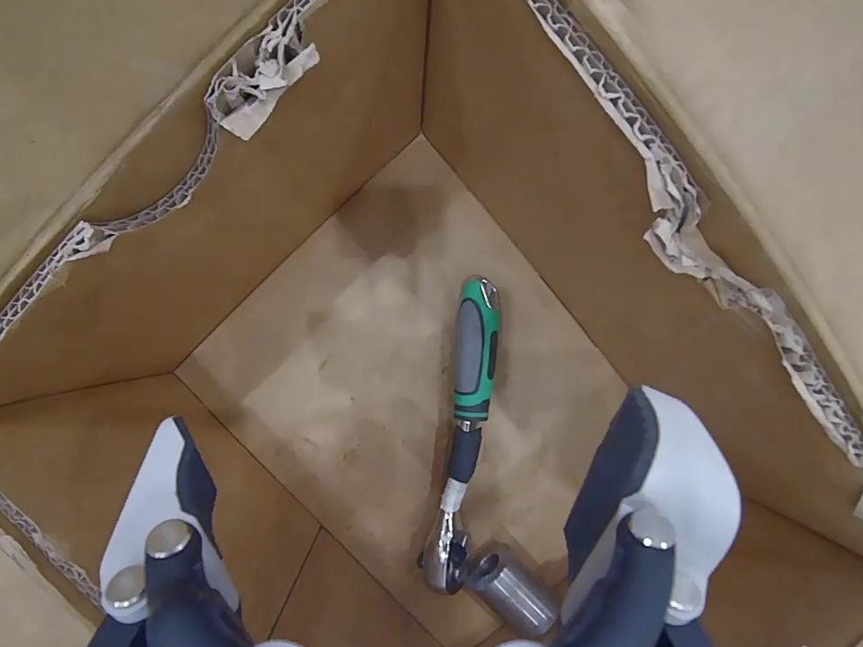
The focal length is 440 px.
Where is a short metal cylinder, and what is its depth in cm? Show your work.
Location: (501, 582)
Opposite edges: (494, 612), (531, 574)
Apparent size = sqrt((531 - 494)^2 + (612 - 574)^2) = 53 px
Actual size: about 3.3 cm
Depth = focal length * actual size / apparent size = 440 * 3.3 / 53 = 27.4 cm
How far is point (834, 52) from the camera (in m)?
0.099
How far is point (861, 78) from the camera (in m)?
0.099
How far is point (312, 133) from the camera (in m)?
0.171
